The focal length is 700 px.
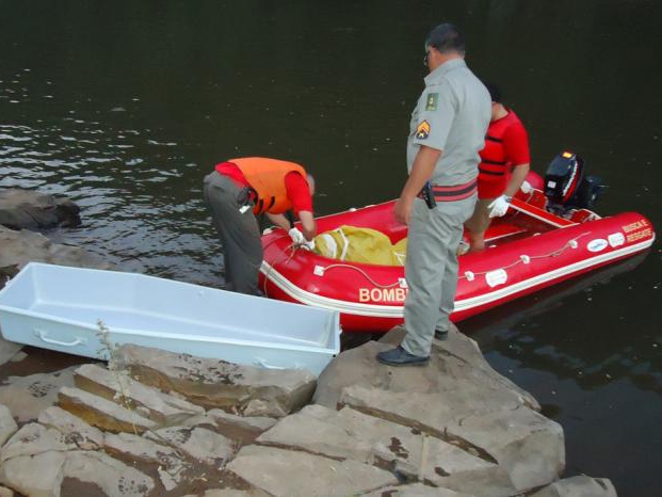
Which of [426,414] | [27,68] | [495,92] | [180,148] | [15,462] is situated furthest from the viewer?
[27,68]

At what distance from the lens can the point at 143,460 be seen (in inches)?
132

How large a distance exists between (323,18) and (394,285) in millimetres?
14822

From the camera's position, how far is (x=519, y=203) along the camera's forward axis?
6.99 m

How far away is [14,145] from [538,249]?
7063mm

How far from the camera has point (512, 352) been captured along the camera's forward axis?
566 centimetres

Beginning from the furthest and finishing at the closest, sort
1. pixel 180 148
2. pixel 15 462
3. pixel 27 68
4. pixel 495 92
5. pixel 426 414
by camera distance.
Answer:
1. pixel 27 68
2. pixel 180 148
3. pixel 495 92
4. pixel 426 414
5. pixel 15 462

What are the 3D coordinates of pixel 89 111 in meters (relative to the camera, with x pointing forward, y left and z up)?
(10.97, 3.77, 2.13)

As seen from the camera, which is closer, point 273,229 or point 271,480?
point 271,480

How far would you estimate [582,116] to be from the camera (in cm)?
1151

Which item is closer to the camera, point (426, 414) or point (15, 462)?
point (15, 462)

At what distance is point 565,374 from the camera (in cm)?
541

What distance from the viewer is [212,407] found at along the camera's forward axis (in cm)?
397

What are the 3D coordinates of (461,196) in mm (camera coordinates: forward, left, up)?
(3822, -708, 281)

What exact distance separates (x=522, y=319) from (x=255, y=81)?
8417mm

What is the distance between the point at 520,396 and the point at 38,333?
9.86ft

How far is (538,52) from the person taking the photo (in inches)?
619

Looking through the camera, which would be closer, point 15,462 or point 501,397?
point 15,462

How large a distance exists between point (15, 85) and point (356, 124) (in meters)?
5.94

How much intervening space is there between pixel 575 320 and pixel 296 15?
14.9 metres

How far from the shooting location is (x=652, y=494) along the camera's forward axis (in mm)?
4267

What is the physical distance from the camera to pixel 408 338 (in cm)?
415

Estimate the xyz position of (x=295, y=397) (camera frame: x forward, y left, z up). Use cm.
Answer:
(404, 20, -85)
